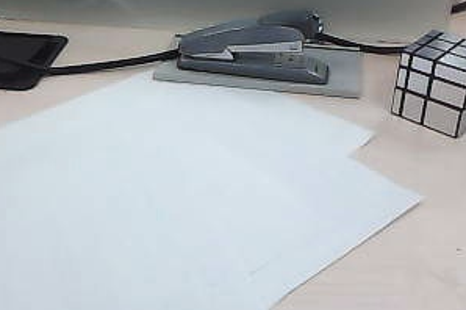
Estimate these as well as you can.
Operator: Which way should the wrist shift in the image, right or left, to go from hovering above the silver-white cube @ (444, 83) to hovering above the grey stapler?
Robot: left
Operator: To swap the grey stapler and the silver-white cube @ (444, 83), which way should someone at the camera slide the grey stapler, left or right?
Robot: right
